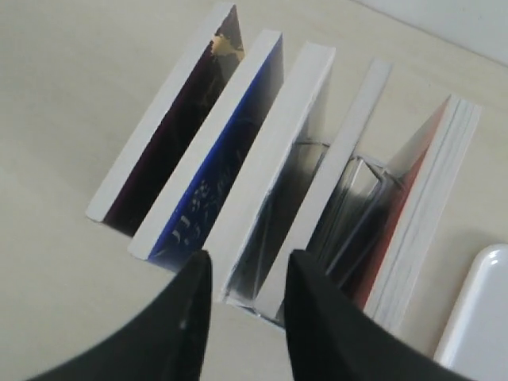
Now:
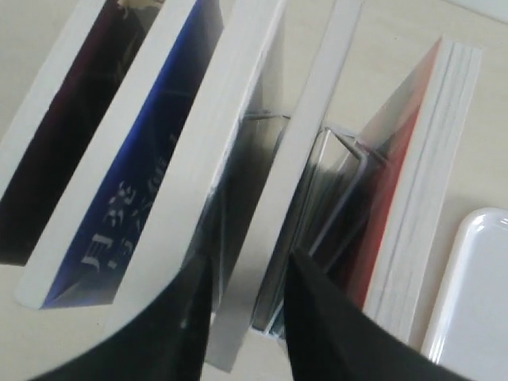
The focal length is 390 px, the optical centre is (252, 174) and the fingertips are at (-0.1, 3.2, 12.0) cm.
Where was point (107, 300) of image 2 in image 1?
[178, 269]
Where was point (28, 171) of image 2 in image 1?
[138, 172]
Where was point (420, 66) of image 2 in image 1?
[433, 116]
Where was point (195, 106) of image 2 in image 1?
[259, 137]
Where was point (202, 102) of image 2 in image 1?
[264, 135]
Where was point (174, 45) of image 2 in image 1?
[248, 87]
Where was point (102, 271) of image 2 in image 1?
[180, 244]
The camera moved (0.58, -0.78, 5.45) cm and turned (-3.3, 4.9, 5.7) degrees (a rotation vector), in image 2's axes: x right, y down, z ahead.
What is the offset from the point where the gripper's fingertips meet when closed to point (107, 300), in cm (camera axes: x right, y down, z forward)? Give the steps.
Same point in image 1: (178, 269)
Lens distortion: small
With the camera's turn undone = (178, 269) rotated by (3.3, -4.9, -5.7) degrees = (153, 256)
Shift in x = 153 - 107 = 46 px
Pixels from centre = 153 - 252 = -99 px
Depth = (focal length * move right - pixels from centre * move ahead) / shift = (390 * 0.58 - (-99) * 5.45) / 46 = (226.2 - (-539.55)) / 46 = 765.75 / 46 = 16.6 cm
Right of the camera = (x - centre x) * depth / focal length = (107 - 252) * 16.6 / 390 = -6.2 cm
Down from the camera = (y - centre y) * depth / focal length = (300 - 174) * 16.6 / 390 = 5.4 cm
Offset = (right, down, depth) - fingertips = (-6.2, 5.4, 16.6) - (-0.1, 3.2, 12.0) = (-6.1, 2.2, 4.6) cm
Is that point where the fingertips would close? no
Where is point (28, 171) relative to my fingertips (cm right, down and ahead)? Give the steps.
Same point in image 1: (138, 172)
Lens distortion: small
With the camera's turn undone = (138, 172) rotated by (3.3, -4.9, -5.7) degrees = (100, 163)
Shift in x = 100 - 28 = 72 px
Pixels from centre = 100 - 252 = -152 px
Depth = (focal length * move right - pixels from centre * move ahead) / shift = (390 * 0.58 - (-152) * 5.45) / 72 = (226.2 - (-828.4)) / 72 = 1054.6 / 72 = 14.6 cm
Right of the camera = (x - centre x) * depth / focal length = (28 - 252) * 14.6 / 390 = -8.4 cm
Down from the camera = (y - centre y) * depth / focal length = (171 - 174) * 14.6 / 390 = -0.1 cm
Offset = (right, down, depth) - fingertips = (-8.4, -0.1, 14.6) - (-0.1, 3.2, 12.0) = (-8.3, -3.3, 2.6) cm
Is that point where the fingertips would close? no
